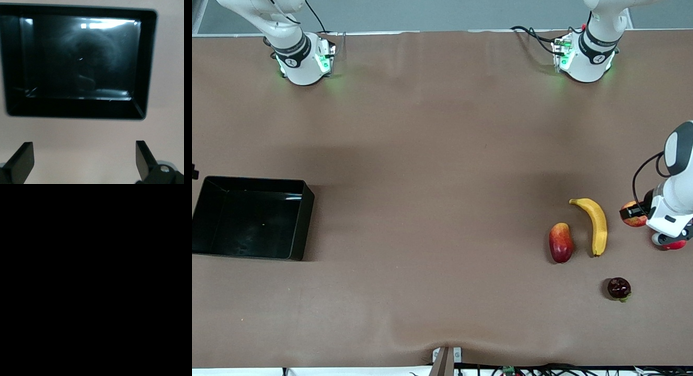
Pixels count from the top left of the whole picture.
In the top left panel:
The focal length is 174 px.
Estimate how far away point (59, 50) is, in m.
0.45
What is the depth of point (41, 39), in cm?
44.6
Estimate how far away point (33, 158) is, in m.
0.15
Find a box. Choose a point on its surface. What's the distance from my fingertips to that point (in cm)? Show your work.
Where the fingertips would meet: at (84, 144), depth ~ 16.4 cm
Box: at (149, 62), depth ~ 38.3 cm
Forward = object depth - fingertip depth = 38.3 - 16.4 = 21.9 cm
Right of the fingertips ~ 12.8 cm
Down from the fingertips ~ -10.0 cm
Distance = sqrt(forward**2 + right**2 + down**2) = sqrt(21.9**2 + 12.8**2 + (-10.0)**2) = 27.3 cm
